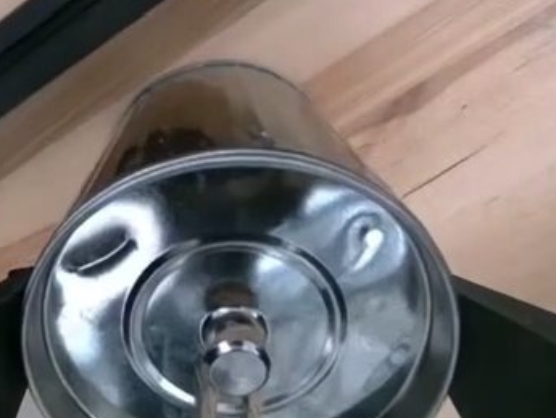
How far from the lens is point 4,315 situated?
0.263 ft

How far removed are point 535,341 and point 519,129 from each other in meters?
0.11

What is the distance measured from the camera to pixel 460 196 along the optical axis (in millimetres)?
185

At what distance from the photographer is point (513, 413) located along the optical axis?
8.7cm

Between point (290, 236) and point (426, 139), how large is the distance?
10.4 centimetres

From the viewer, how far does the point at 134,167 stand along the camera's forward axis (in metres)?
0.08

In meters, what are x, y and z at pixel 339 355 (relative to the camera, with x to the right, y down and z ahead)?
(0.010, 0.026, 0.095)

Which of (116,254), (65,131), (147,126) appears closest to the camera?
(116,254)

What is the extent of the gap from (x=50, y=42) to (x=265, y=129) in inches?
3.16

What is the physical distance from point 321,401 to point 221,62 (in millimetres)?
101

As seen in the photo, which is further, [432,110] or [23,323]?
[432,110]

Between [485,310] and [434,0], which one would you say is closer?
[485,310]

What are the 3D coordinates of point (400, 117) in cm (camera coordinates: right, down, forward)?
(3.7, -2.9, 17.1)

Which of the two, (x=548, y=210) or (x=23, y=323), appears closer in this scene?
(x=23, y=323)

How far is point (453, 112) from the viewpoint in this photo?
0.17 metres

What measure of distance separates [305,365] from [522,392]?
0.03 meters

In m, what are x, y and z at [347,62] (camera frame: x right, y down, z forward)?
(0.020, -0.044, 0.162)

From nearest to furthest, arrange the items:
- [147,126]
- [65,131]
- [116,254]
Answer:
[116,254], [147,126], [65,131]

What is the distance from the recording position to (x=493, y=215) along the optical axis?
19.0 cm

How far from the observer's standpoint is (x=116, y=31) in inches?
5.39

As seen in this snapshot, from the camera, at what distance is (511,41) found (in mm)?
167

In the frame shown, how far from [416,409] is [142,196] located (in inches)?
2.43

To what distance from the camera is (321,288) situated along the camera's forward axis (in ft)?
0.29
